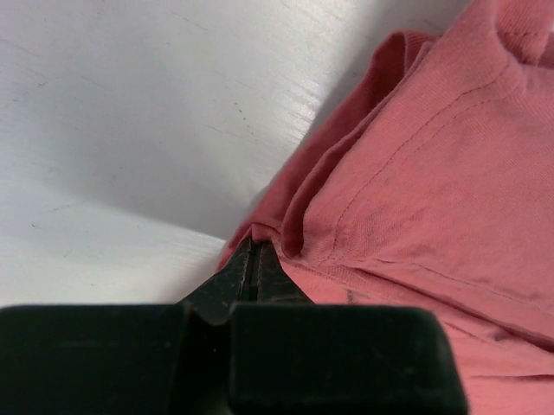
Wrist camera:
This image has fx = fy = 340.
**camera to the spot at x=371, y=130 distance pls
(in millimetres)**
106 mm

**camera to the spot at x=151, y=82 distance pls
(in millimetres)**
102 mm

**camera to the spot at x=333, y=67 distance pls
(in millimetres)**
104 mm

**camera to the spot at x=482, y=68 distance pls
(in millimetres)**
92 mm

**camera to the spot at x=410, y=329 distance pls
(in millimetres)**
32 mm

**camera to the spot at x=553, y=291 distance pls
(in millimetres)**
184 mm

